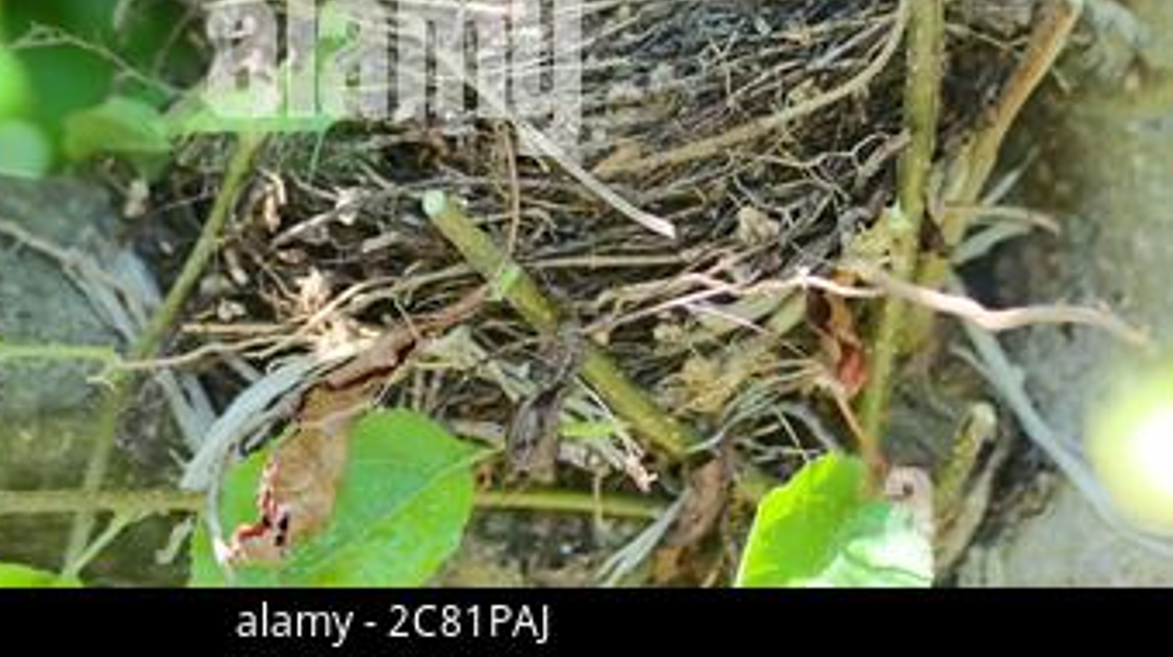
* **the dead leaf at (x=326, y=444) len (metres):** 0.050
* **the brown twig fragment at (x=908, y=174) camera depth (metres):** 0.619
